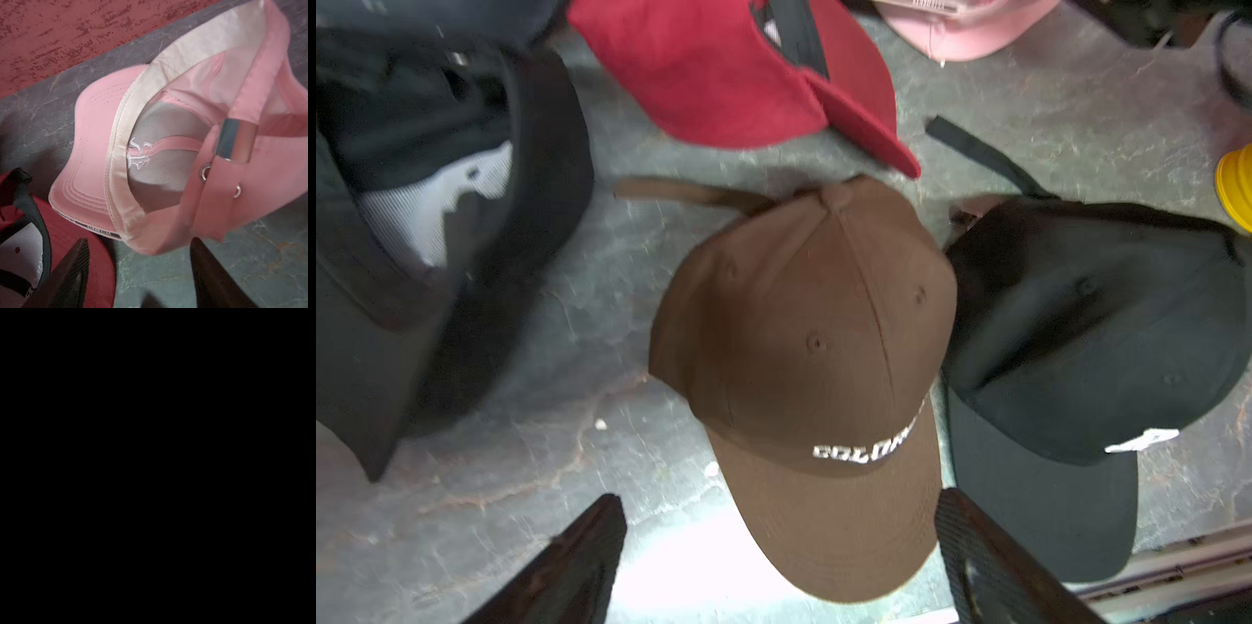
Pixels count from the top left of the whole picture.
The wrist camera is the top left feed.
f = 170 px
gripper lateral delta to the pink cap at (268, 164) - Right by 2.7 inches
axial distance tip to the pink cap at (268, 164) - 0.7 inches
